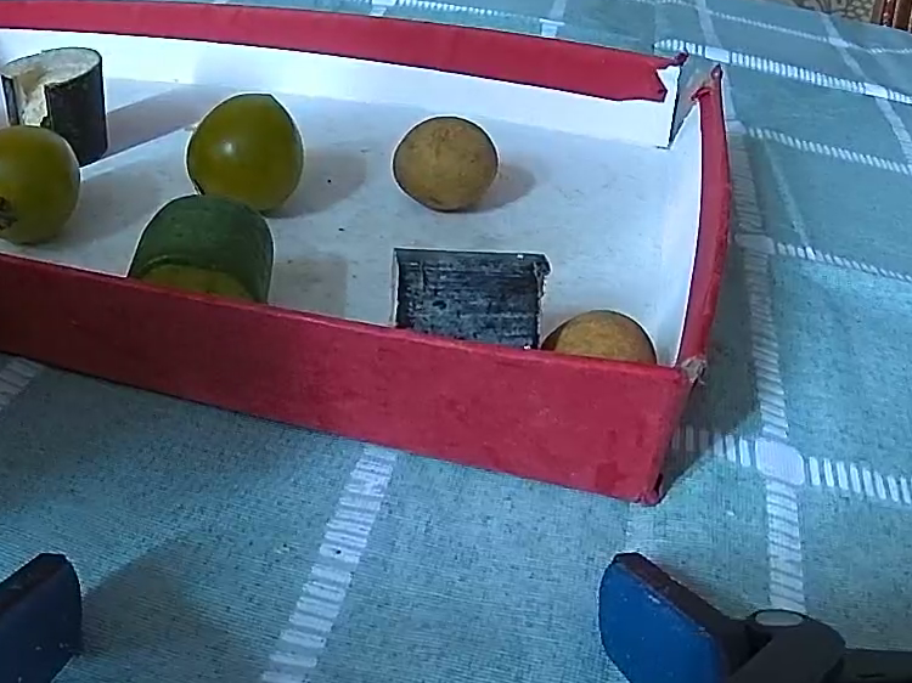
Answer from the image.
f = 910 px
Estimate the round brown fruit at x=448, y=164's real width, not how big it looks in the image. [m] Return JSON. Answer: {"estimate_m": 0.028}
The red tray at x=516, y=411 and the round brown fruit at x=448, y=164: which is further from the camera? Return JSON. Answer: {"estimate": "round brown fruit"}
